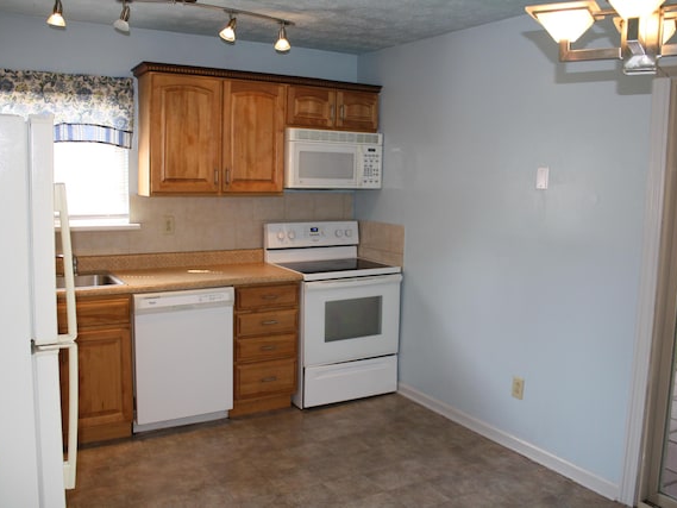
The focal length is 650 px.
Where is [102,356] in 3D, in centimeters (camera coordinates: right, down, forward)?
(-128, 56, 350)

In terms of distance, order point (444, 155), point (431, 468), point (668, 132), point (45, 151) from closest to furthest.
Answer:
point (45, 151), point (668, 132), point (431, 468), point (444, 155)

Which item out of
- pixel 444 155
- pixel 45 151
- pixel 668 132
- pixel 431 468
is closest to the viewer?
pixel 45 151

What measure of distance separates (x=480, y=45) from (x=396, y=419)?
2.29 metres

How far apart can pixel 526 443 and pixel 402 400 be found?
39.1 inches

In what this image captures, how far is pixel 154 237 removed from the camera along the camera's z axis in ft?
13.6

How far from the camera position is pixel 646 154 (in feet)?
9.55

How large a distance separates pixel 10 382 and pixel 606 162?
269cm

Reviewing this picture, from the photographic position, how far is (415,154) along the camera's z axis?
14.0 ft

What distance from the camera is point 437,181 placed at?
13.4ft

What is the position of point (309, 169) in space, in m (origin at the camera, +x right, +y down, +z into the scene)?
(-0.19, -0.56, 4.27)

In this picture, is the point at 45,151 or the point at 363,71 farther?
the point at 363,71

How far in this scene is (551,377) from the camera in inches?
134

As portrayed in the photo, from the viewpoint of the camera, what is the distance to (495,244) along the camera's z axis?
12.1ft

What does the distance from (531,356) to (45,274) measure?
2.72m

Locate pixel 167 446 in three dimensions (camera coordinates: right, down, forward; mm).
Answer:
(-950, 1068, 3575)

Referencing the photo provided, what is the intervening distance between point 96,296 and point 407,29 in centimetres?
234

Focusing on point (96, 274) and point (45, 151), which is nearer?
point (45, 151)

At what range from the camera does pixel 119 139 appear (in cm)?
393

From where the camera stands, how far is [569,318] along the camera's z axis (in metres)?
3.29

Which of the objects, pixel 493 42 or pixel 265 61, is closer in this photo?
pixel 493 42

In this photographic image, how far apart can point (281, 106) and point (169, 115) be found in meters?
0.74

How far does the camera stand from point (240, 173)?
4.06 meters
